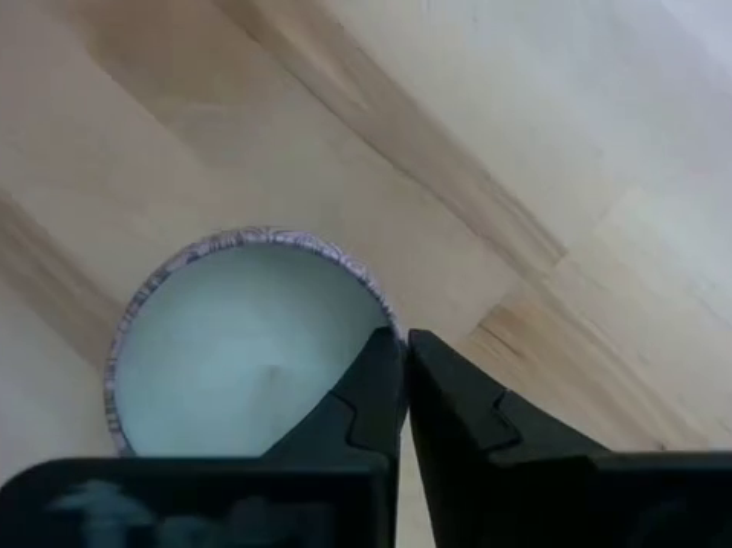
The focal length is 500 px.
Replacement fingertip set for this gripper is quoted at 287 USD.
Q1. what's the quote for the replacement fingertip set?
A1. The fingertip set is quoted at 287 USD.

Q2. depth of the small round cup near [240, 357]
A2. 11.4 centimeters

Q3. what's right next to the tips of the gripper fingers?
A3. A round, cup-like object with a pale inside is right by the fingertips.

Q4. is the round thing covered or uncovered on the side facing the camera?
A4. It's uncovered, so you can see the inside.

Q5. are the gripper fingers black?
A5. Yes, the gripper fingers are black.

